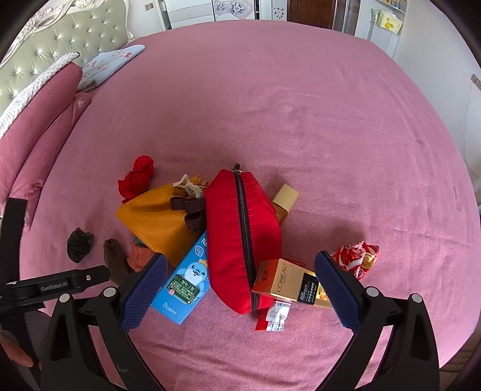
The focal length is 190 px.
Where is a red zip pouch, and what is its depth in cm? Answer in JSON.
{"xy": [240, 235], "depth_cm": 19.9}
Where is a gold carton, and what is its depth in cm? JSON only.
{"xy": [289, 283], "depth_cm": 15.7}
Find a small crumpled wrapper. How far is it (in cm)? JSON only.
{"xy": [275, 316], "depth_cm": 18.6}
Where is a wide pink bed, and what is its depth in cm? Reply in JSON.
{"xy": [301, 105], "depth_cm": 36.3}
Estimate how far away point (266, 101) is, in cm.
37.6
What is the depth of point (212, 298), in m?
0.23
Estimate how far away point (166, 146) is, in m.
0.35
